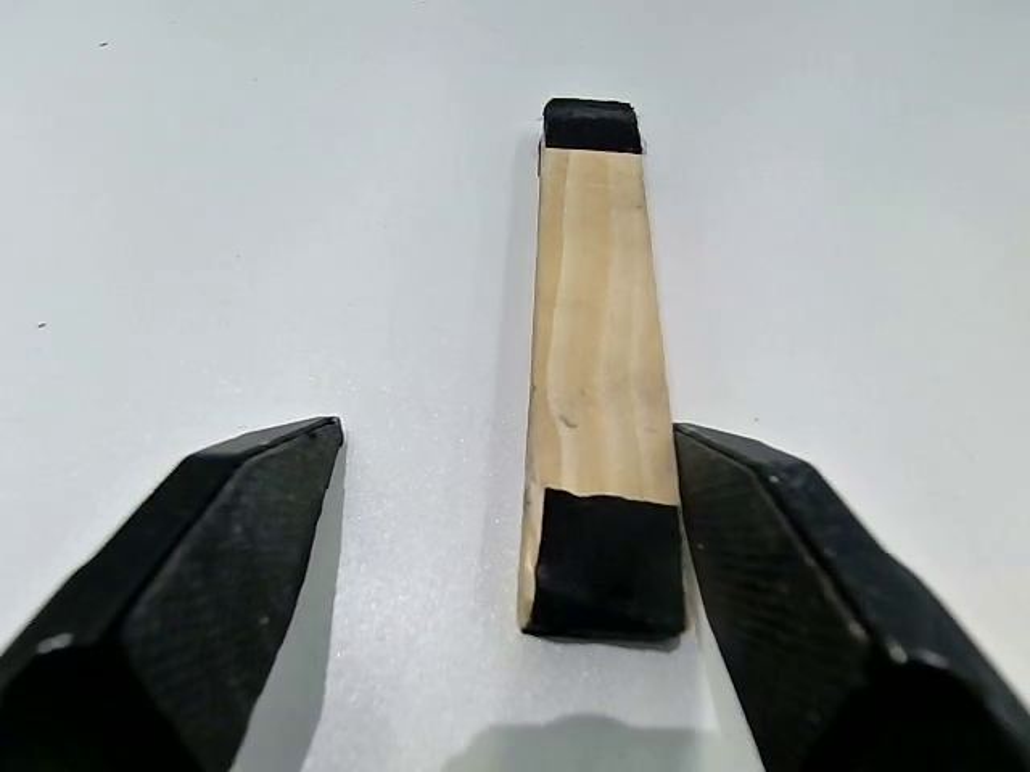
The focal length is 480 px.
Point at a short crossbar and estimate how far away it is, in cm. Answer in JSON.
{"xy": [599, 354], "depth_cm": 9.9}
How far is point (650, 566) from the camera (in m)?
0.082
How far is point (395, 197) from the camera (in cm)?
12.9
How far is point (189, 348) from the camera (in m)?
0.109
